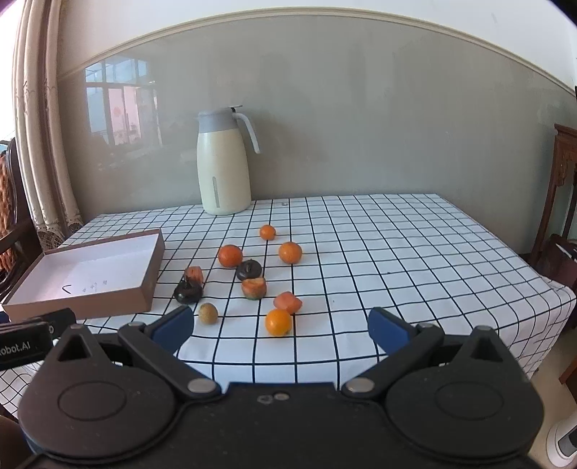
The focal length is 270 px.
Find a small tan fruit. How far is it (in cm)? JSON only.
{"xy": [208, 313], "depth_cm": 32.6}
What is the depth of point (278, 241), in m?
0.532
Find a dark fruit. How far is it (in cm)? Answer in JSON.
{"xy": [188, 290], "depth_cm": 36.9}
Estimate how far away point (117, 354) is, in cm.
7.5
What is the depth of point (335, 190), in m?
0.762
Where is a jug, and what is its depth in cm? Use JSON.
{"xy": [224, 162], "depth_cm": 61.6}
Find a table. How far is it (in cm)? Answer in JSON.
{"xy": [397, 253], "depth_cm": 46.4}
